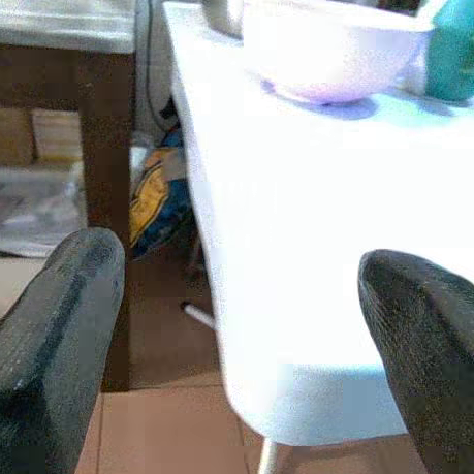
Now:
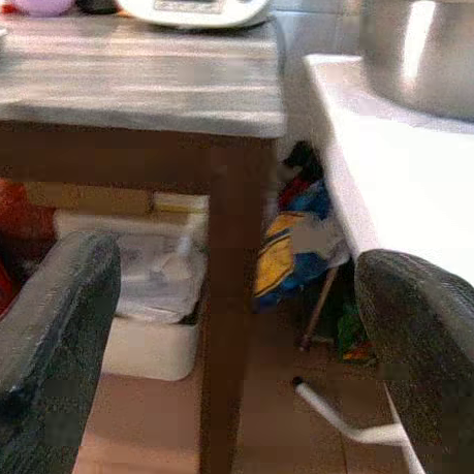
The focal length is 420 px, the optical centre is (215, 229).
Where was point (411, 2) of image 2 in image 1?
out of view
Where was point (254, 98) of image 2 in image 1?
[111, 23]
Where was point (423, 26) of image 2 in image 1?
out of view
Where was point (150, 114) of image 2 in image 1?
[20, 30]
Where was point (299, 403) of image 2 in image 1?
[188, 320]
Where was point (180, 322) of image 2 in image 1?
hidden
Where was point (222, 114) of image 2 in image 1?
[83, 32]
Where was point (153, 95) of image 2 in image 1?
[22, 17]
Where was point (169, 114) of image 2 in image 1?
[38, 30]
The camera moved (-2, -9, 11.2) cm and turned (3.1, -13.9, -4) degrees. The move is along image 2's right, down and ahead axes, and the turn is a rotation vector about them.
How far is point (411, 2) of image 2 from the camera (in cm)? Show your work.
Same point in image 1: out of view, so can't triangulate
Depth ≈ 35.2 cm
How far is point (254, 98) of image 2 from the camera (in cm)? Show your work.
Same point in image 1: (111, 23)
Lens distortion: small
With the camera's turn undone = (111, 23) rotated by (-3.1, 13.9, 4) degrees = (229, 52)
Shift in y = 52 - 98 = -46 px
Pixels from centre = 52 - 229 = -177 px
Depth = (focal length · move down - pixels from centre · move ahead) / shift = (420 · (-9) - (-177) · 11.2) / (-46) = (-3780 - (-1982.4)) / (-46) = -1797.6 / (-46) = 39.1 cm
